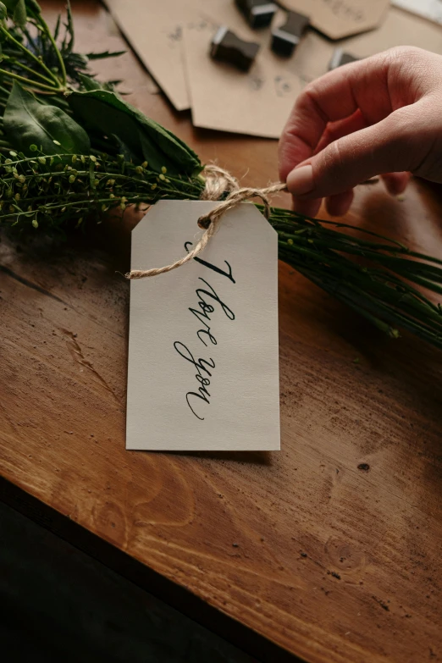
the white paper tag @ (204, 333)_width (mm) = 69
